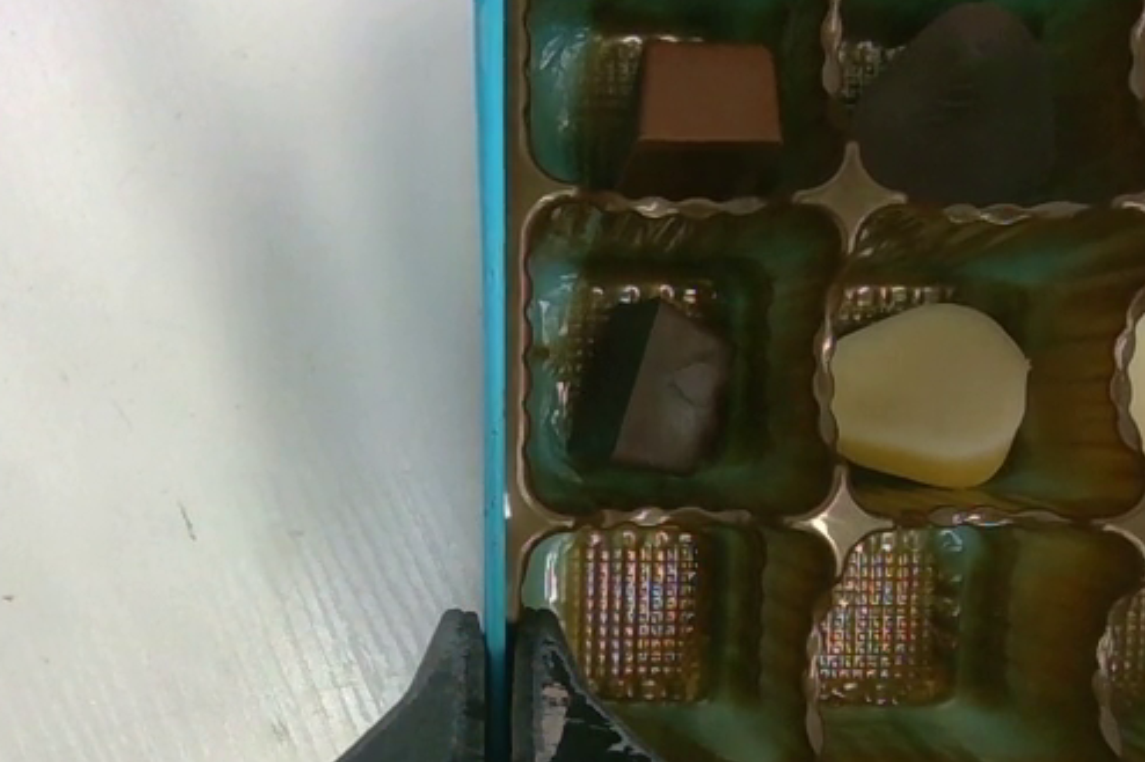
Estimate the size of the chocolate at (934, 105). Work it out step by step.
True size ≈ 3.4 cm
Edge pixels: (858, 105), (1053, 105)
Size in the image = 1053 − 858 = 195 px
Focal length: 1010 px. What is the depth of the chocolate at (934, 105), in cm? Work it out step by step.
Depth = focal length × true size ÷ size in the image = 1010 × 3.4 ÷ 195 = 17.6 cm
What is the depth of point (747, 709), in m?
0.186
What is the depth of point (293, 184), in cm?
18.8
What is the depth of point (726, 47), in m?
0.165
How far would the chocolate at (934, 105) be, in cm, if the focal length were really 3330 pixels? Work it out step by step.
Depth = focal length × true size ÷ size in the image = 3330 × 3.4 ÷ 195 = 58.1 cm
